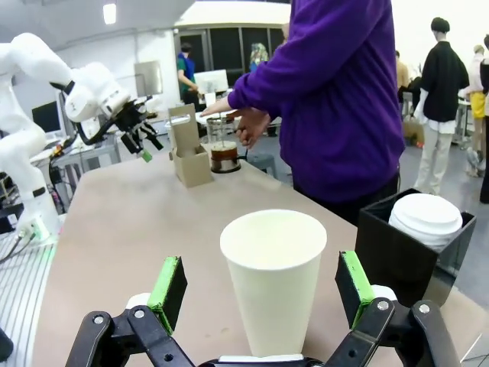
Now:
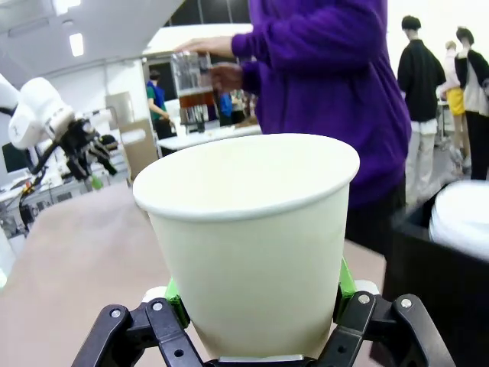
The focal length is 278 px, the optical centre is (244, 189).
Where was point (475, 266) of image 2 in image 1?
[405, 242]
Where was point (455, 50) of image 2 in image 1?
[483, 54]
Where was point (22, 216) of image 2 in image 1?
[51, 177]
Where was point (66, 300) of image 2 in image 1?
[125, 250]
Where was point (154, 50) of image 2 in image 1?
[187, 22]
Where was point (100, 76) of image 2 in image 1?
[130, 44]
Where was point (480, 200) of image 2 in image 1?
[424, 206]
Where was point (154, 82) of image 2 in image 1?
[185, 54]
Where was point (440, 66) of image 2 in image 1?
[465, 70]
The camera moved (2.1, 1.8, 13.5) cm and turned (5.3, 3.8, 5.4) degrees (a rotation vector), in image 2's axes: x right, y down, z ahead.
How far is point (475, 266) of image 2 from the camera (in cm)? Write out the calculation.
In image 1: (405, 242)
Lens distortion: too large to triangulate
Estimated depth: about 11.2 cm
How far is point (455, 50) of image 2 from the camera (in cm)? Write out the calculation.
In image 1: (483, 54)
Lens distortion: too large to triangulate
Estimated depth: about 241.4 cm
